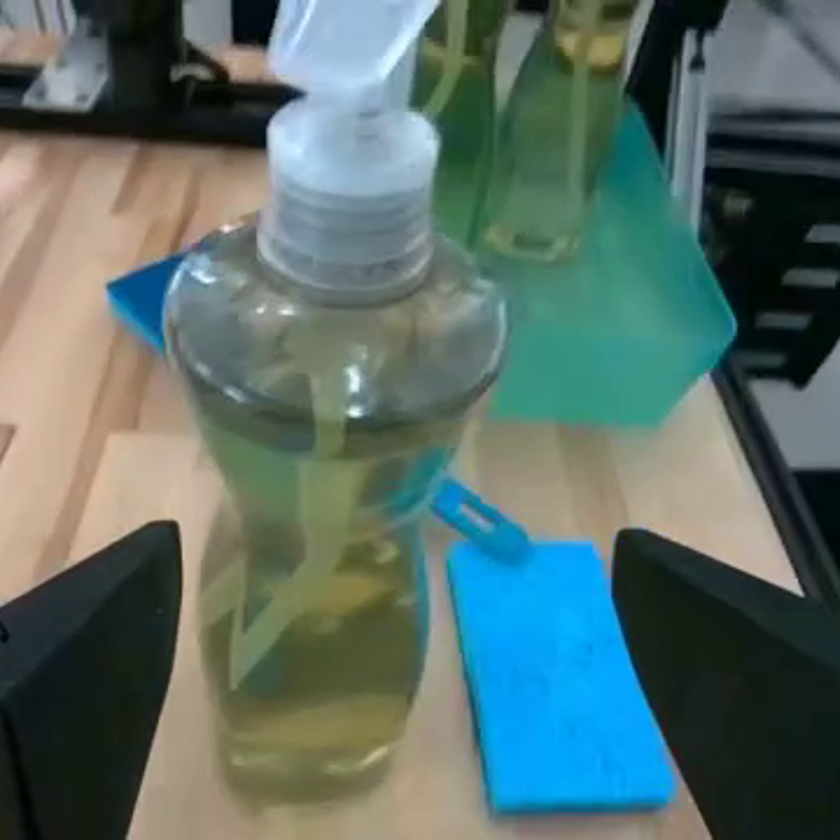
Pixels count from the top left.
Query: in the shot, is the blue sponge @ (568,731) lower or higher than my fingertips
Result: lower
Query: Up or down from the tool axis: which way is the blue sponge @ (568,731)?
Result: down
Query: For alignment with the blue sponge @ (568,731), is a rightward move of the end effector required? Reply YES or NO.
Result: YES
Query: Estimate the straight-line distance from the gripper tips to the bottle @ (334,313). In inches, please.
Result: about 1.6 inches
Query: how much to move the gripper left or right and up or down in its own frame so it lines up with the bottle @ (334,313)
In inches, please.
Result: 0.4 inches to the left; 1.2 inches up
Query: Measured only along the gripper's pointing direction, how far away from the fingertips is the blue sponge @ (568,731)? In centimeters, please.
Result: about 11.5 centimeters
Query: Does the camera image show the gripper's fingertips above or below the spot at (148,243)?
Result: below
